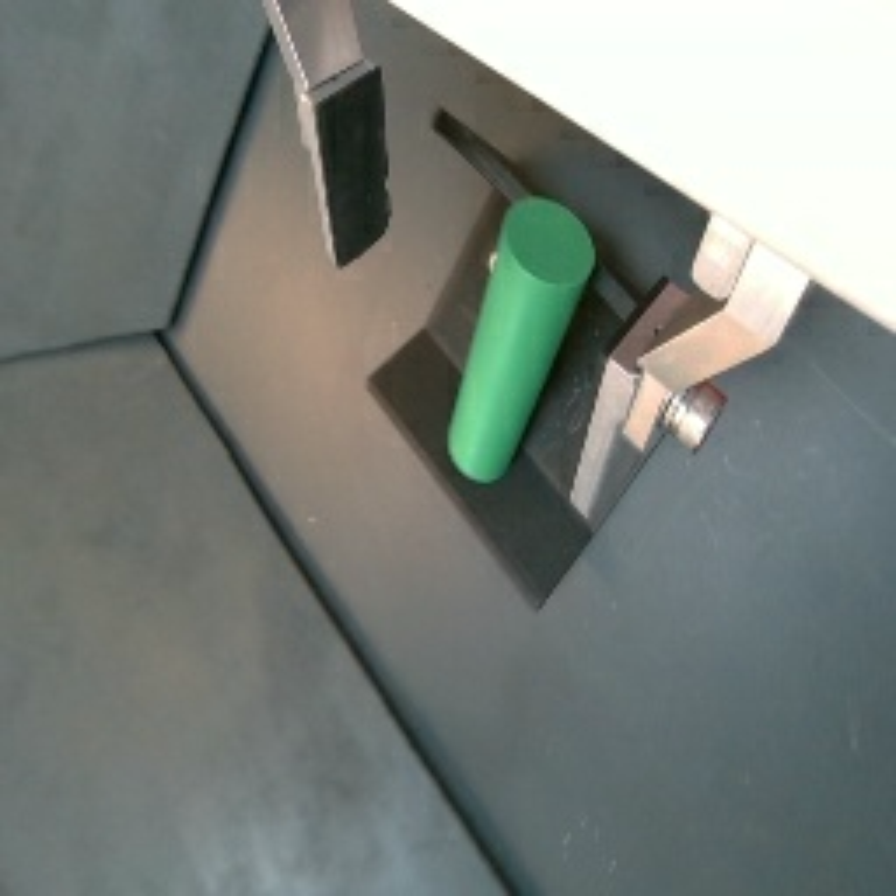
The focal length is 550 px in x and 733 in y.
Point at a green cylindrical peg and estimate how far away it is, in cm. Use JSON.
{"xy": [547, 257], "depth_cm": 18.2}
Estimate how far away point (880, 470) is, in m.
0.21
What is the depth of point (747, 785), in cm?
24.3
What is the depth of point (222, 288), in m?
0.38
